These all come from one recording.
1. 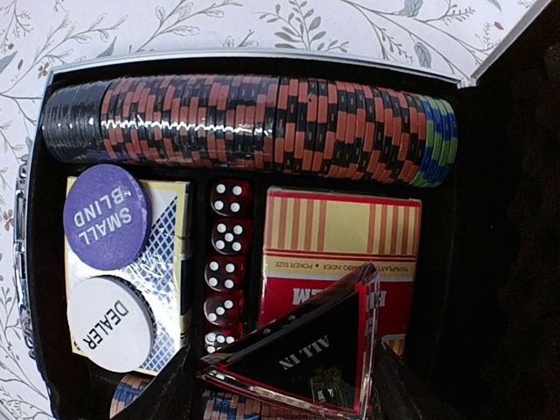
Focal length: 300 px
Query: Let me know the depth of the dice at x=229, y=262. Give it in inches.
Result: Relative to the camera, the dice at x=229, y=262 sits at a depth of 4.8 in.
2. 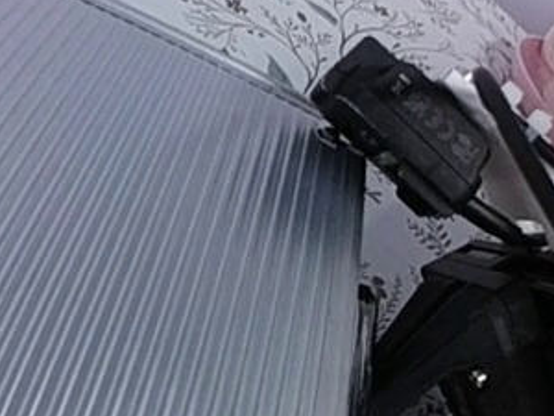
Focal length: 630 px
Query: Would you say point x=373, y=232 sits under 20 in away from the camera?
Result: Yes.
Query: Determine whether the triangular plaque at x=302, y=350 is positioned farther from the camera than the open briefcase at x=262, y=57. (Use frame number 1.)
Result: No.
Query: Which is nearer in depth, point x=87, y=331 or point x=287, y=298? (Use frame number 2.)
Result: Of point x=87, y=331 and point x=287, y=298, the one in front from the camera's view is point x=87, y=331.
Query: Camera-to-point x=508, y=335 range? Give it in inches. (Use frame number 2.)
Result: Point x=508, y=335 has a depth from the camera of 6.4 in.
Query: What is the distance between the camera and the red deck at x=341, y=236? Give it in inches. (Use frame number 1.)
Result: The picture puts the red deck at x=341, y=236 at a depth of 4.6 in.
